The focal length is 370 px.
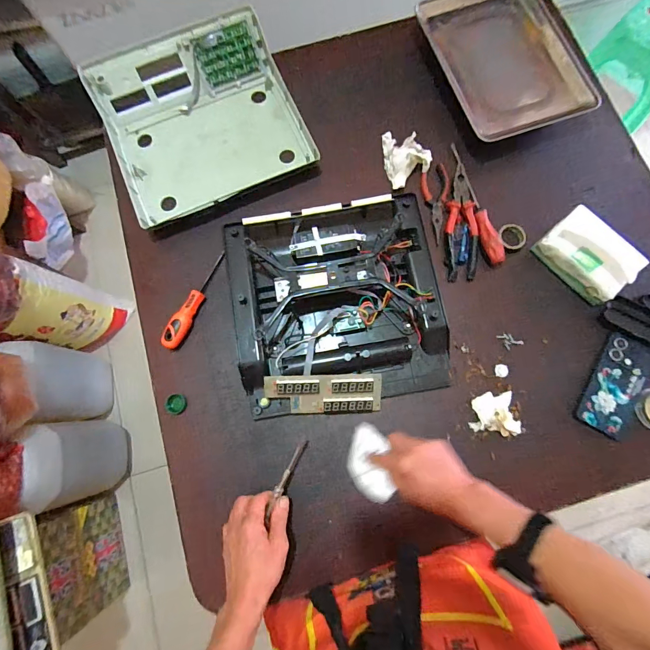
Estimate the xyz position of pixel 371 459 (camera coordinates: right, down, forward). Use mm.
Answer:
(72, 208, 570)

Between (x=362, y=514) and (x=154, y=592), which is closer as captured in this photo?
(x=362, y=514)

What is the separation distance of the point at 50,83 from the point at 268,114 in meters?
1.275

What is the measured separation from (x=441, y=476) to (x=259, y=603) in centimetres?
27.0

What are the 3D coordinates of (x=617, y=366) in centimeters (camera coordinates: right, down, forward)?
(47.3, 6.8, 58.9)

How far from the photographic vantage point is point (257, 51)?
28.88 inches

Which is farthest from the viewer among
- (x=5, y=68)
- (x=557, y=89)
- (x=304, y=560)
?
(x=5, y=68)

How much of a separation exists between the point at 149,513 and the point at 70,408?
1.477 feet

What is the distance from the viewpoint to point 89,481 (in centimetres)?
111.2

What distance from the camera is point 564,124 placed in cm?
69.3

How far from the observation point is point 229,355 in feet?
2.043

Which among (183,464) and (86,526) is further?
(86,526)

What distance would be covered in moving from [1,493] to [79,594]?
0.397m

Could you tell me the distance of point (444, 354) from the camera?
1.943 feet

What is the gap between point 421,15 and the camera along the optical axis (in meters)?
0.718

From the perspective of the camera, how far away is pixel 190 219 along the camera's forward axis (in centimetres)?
67.0

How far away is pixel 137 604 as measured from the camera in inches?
47.13

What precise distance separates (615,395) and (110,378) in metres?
1.507

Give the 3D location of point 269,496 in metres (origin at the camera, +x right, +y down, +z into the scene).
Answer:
(-0.080, 0.250, 0.538)

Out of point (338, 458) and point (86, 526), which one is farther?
point (86, 526)

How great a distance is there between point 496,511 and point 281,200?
1.951ft

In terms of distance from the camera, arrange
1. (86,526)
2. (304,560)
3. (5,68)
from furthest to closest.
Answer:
(5,68) > (86,526) > (304,560)

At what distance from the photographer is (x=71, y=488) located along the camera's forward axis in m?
1.028
